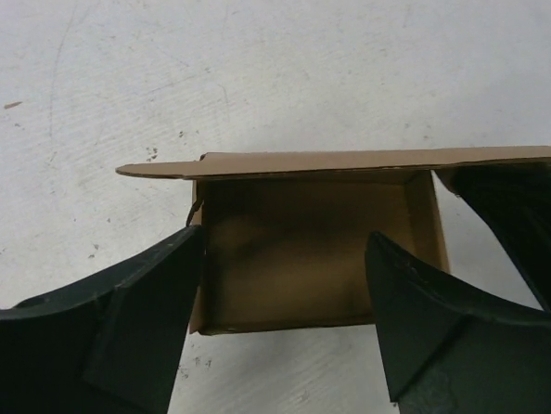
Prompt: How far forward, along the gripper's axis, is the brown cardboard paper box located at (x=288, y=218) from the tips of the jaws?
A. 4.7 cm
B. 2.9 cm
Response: A

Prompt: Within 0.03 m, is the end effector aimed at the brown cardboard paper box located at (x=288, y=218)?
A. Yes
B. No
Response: B

